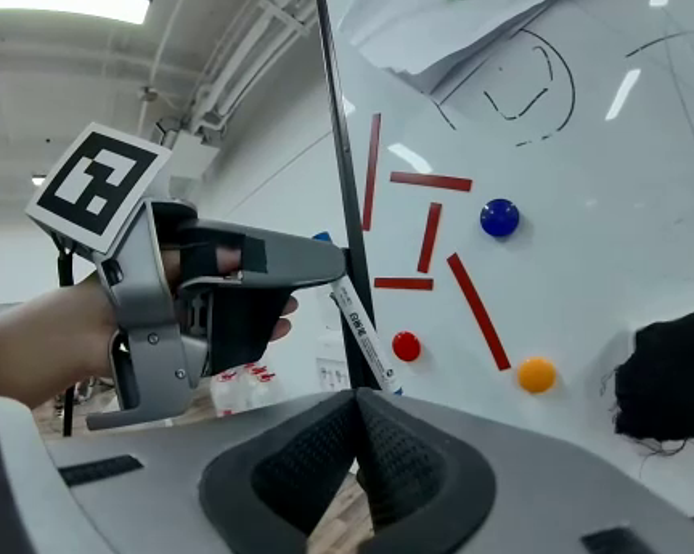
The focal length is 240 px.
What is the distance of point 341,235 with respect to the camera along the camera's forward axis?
149.4 cm

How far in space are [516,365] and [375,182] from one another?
0.707 ft

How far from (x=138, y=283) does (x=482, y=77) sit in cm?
28.5

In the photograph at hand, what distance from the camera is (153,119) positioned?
2037 mm

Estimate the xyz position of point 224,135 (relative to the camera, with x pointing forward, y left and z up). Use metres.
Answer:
(2.512, 1.495, 1.696)

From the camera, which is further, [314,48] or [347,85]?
[314,48]

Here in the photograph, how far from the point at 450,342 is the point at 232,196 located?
2885mm

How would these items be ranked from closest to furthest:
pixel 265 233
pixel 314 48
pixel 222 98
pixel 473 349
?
pixel 265 233
pixel 473 349
pixel 314 48
pixel 222 98

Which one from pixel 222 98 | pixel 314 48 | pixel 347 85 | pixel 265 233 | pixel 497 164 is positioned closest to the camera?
pixel 265 233

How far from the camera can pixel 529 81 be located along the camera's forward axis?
13.4cm

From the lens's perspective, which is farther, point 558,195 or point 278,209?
point 278,209

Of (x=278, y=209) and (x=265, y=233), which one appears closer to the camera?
(x=265, y=233)

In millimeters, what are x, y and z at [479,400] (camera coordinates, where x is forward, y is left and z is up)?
(183, -115, -109)

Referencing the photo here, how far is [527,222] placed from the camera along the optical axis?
154mm

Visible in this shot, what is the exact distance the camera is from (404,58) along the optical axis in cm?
18.4

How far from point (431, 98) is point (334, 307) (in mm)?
1119

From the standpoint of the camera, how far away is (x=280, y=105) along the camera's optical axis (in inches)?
73.87

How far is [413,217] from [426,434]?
0.612ft

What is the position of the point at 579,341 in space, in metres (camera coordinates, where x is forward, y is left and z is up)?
(0.132, -0.168, -0.048)

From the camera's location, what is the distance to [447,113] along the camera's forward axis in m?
0.184

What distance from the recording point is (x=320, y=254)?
160 millimetres

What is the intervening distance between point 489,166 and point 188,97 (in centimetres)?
307.9

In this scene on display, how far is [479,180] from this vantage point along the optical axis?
0.175 meters
